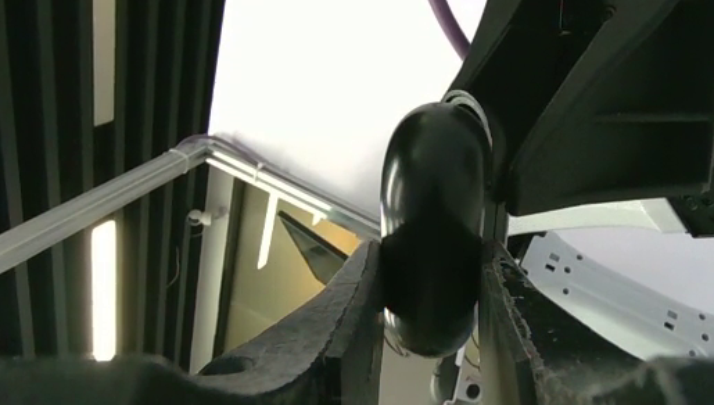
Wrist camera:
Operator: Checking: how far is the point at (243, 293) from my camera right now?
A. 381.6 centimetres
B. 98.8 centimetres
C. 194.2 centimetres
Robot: A.
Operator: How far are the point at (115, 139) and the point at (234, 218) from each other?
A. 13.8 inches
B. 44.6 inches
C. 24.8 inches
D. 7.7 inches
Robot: B.
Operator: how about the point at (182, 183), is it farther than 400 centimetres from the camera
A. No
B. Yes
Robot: A.
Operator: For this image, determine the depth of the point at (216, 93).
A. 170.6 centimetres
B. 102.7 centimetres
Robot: B.
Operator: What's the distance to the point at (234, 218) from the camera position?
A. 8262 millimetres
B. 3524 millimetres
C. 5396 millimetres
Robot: B.
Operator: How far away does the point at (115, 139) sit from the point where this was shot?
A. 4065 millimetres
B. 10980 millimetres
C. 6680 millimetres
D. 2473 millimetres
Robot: D.
